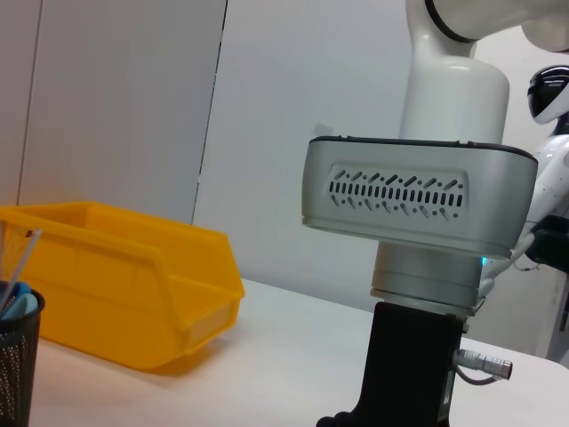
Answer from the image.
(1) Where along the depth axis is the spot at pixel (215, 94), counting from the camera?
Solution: The camera is 906 mm from the spot at pixel (215, 94).
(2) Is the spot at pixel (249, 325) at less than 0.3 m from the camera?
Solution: no
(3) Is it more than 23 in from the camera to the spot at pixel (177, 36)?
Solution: yes
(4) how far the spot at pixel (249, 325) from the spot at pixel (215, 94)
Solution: That's roughly 414 mm.
